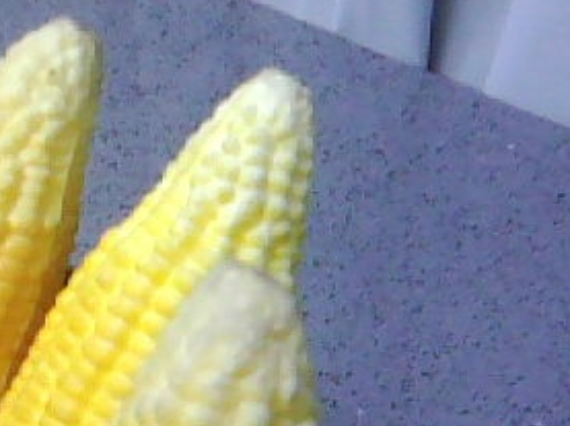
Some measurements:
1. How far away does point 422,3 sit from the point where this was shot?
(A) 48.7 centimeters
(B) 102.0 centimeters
(A)
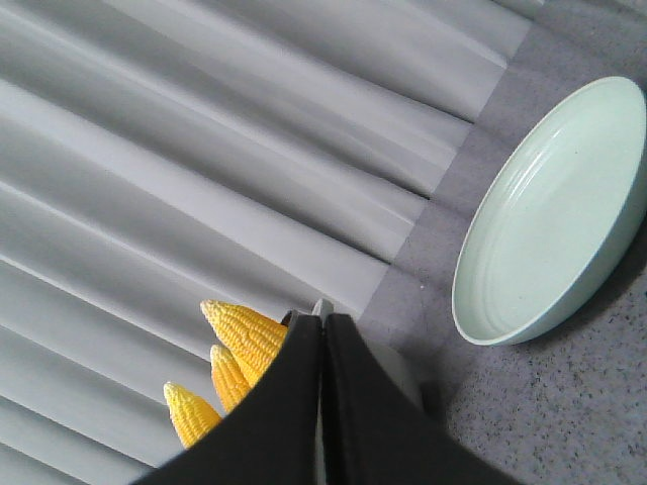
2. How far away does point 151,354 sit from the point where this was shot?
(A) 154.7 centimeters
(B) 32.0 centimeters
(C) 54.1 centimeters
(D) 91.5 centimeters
(D)
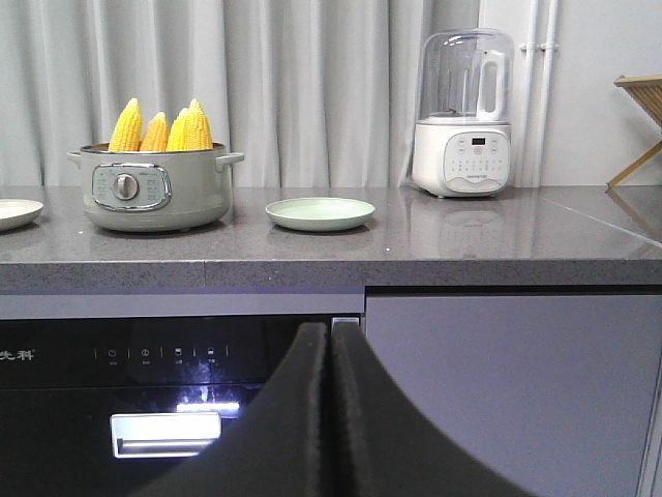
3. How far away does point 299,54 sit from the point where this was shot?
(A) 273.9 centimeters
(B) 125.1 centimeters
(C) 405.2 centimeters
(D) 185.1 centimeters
(B)
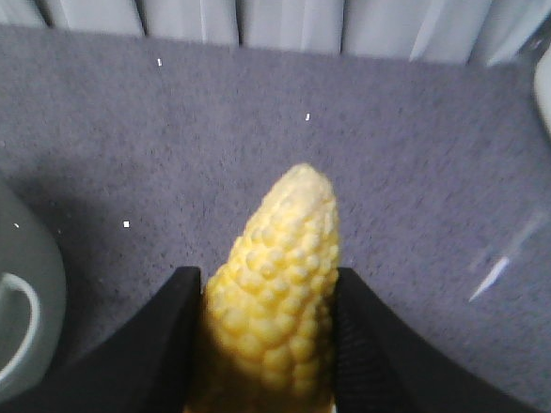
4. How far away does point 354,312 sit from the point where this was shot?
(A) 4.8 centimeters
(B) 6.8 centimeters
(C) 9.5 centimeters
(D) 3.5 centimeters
(C)
